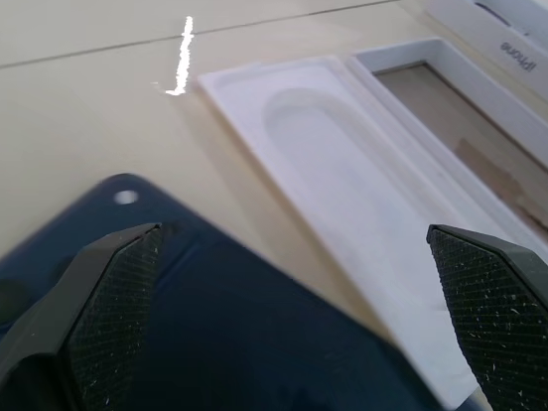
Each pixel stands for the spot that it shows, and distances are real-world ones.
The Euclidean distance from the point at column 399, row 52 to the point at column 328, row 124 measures 101 millimeters.
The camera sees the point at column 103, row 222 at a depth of 131 millimeters.
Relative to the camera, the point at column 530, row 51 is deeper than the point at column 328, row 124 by 79 millimeters.
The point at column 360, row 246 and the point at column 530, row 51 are 238 millimeters apart.
